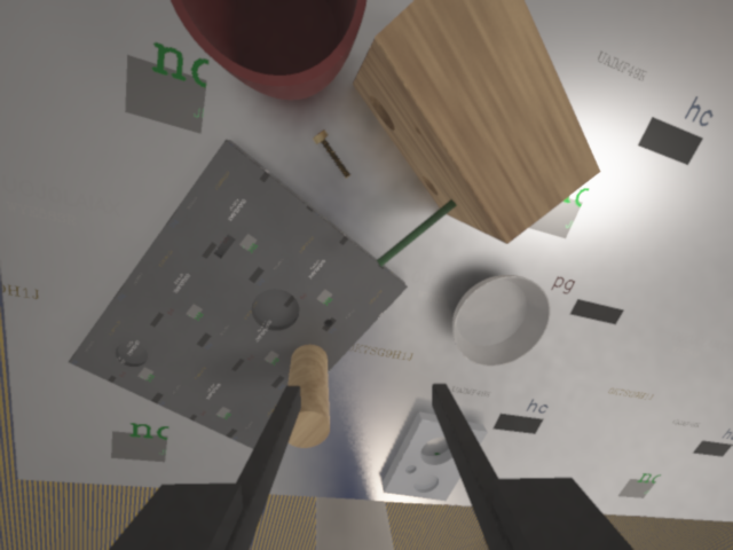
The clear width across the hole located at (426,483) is 0.025 meters.
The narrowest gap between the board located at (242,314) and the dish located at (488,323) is 0.041 meters.
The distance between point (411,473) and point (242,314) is 0.222 meters.
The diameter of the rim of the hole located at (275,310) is 0.033 meters.
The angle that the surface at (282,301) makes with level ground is 0°.
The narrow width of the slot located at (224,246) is 0.006 meters.
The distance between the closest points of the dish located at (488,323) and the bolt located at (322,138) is 0.118 meters.
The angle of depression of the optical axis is 68°.
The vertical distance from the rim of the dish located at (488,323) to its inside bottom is 0.016 meters.
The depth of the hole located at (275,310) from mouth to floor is 0.006 meters.
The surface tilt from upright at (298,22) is 90°.
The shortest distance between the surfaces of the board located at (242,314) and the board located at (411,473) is 0.099 meters.
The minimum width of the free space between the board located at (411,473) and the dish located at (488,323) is 0.073 meters.
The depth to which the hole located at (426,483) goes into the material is 0.003 meters.
